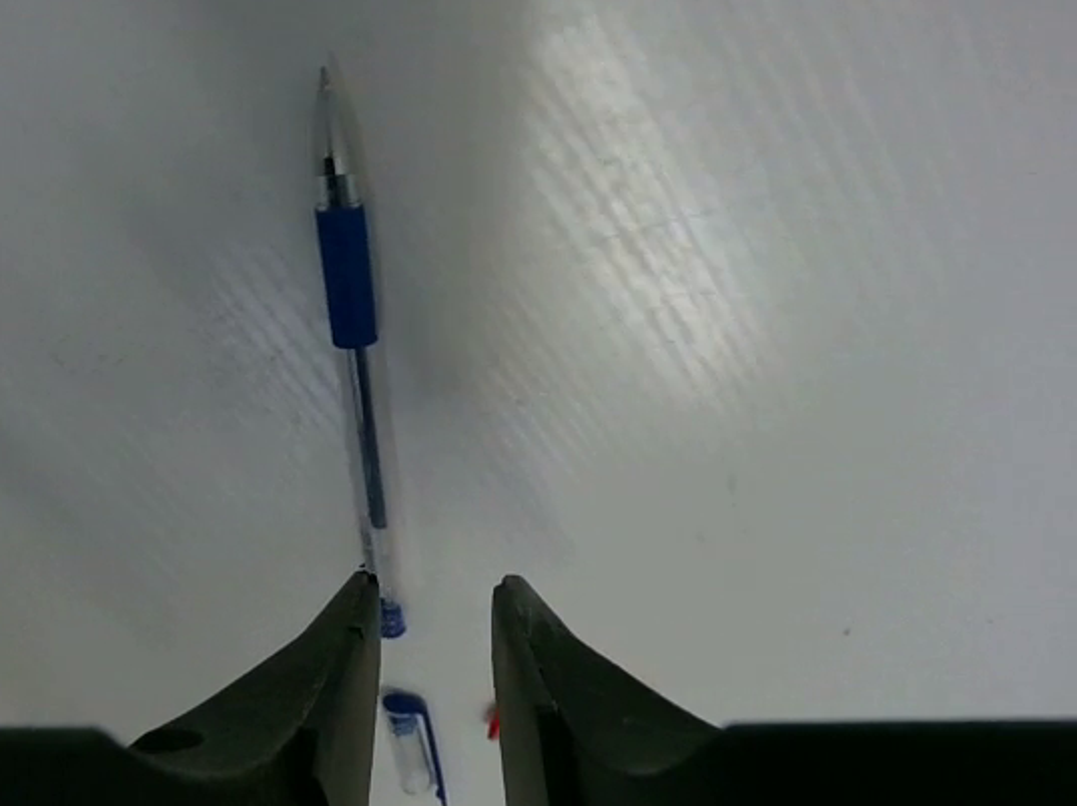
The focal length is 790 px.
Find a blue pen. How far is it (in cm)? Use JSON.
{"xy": [339, 211], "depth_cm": 16.0}
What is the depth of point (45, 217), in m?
0.166
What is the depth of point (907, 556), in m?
0.208
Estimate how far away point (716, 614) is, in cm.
21.8
